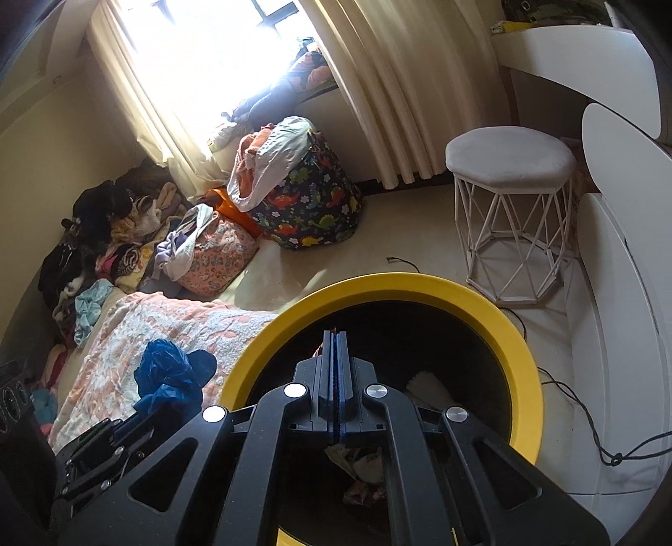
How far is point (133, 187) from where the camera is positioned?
4.372ft

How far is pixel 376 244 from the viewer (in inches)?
44.04

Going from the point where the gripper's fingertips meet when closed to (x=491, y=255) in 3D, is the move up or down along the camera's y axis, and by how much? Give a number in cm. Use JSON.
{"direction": "up", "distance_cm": 10.9}

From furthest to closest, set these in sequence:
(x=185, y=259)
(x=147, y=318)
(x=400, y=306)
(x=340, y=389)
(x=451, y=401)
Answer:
(x=185, y=259) > (x=147, y=318) > (x=451, y=401) > (x=400, y=306) > (x=340, y=389)

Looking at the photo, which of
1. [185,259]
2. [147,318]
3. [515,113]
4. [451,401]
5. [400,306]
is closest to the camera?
[400,306]

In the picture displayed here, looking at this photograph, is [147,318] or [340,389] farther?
[147,318]

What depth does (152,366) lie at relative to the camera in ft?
0.429

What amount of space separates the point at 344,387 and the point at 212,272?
4.752ft

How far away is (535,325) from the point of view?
56.9 cm

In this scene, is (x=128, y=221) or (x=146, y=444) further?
(x=128, y=221)

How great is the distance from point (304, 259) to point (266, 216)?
0.286 m

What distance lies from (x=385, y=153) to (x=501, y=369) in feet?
3.499

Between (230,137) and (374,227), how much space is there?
109.5 cm

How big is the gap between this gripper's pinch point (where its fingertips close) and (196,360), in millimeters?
100

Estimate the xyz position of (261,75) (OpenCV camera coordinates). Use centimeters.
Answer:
(-46.5, -127.0, 121.8)

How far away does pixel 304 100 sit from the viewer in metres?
1.075

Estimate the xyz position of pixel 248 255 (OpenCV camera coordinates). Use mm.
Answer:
(-521, -123, 1511)

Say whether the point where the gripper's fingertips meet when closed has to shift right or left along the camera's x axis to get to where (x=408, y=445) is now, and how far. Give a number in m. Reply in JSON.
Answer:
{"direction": "right", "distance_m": 0.018}

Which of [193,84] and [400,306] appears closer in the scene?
[400,306]

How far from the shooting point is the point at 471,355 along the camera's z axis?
19.8 cm

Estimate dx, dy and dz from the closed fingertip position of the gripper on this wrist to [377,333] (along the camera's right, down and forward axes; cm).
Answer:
(4.6, 2.6, 14.1)

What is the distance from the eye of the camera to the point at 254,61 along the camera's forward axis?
114.8cm

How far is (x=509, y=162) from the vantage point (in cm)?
41.4

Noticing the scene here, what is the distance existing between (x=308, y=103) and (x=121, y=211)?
1.359 metres

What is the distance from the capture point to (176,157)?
136.6cm

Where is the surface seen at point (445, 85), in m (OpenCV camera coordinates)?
(0.441, -0.755, 0.740)

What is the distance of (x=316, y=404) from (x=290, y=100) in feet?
4.482
